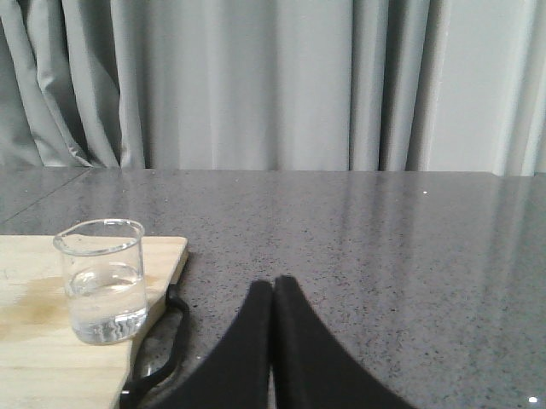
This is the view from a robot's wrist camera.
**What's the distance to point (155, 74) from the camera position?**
27.4 inches

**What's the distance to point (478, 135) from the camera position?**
27.6 inches

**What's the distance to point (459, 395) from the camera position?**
9.3 inches

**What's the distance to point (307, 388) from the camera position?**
2.6 inches

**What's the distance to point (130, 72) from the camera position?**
25.8 inches

